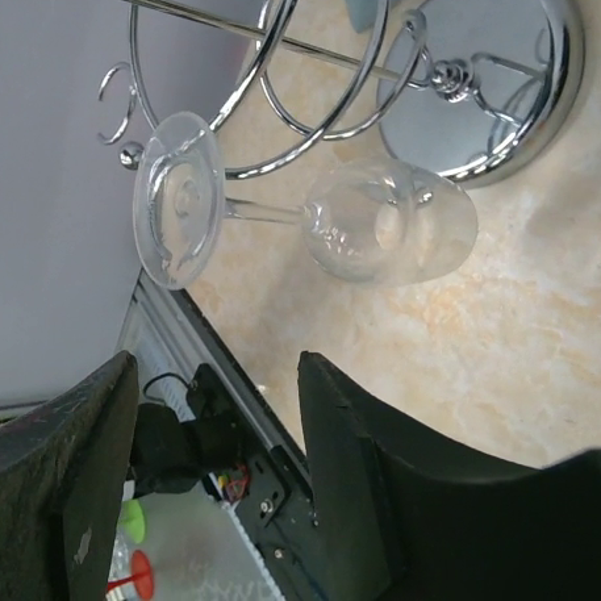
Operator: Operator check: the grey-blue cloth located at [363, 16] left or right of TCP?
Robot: right
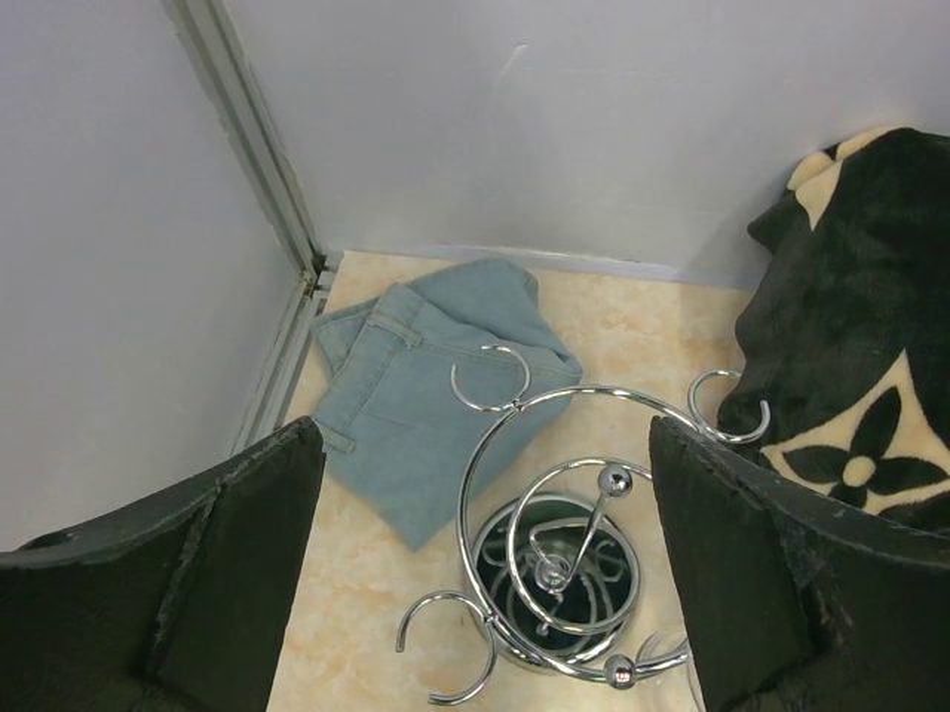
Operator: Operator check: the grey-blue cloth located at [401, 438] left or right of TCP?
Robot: left
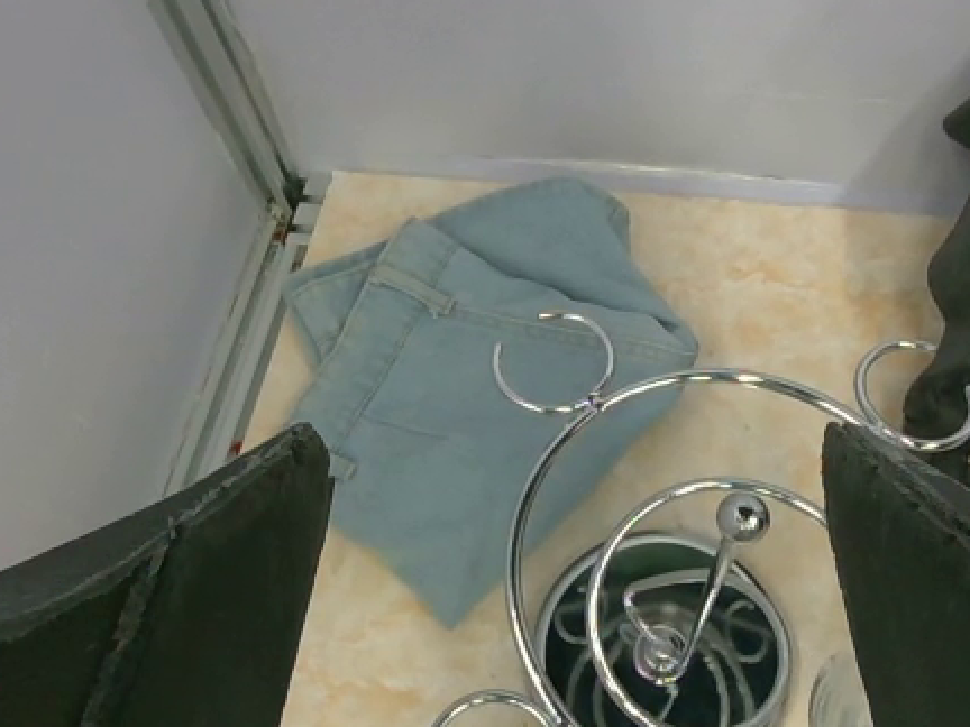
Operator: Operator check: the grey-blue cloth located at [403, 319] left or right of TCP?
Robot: left
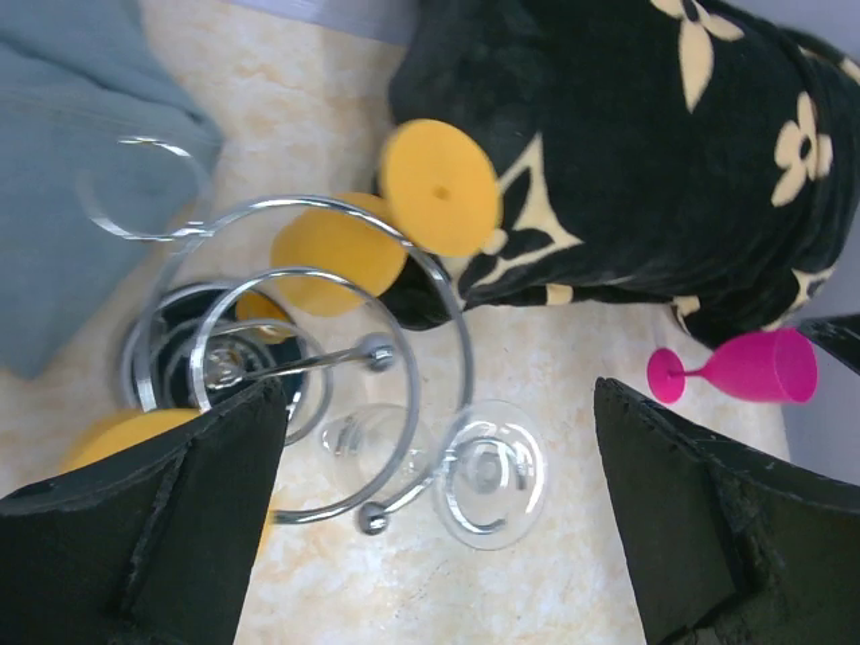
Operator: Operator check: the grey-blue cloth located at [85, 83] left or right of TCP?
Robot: left
